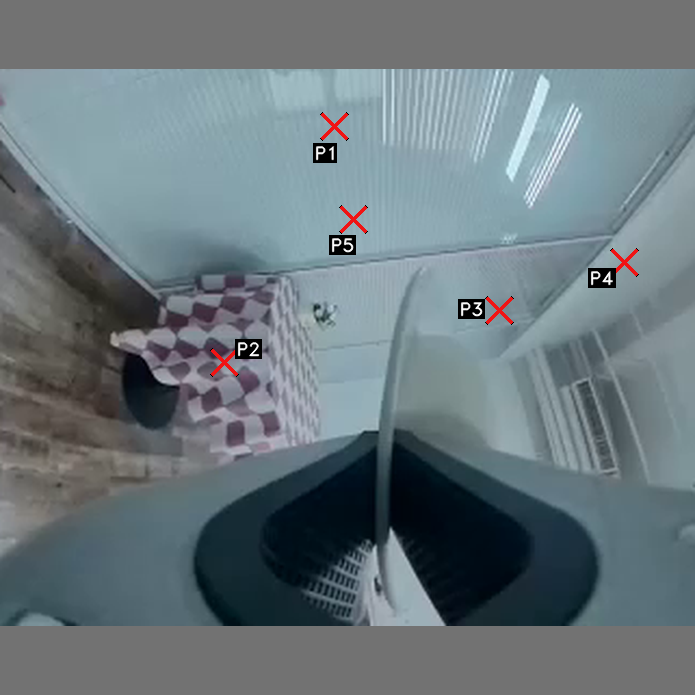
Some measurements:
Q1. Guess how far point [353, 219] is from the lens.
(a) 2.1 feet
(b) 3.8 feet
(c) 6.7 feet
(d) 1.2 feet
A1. b

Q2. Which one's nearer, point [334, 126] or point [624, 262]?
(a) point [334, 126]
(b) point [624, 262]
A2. a

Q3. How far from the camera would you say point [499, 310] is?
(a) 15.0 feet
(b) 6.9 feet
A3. b

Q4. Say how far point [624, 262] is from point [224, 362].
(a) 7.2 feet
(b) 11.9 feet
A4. a

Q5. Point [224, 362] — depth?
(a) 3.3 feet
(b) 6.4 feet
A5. a

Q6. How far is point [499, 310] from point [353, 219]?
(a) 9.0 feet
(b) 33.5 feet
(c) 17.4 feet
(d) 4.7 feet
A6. d

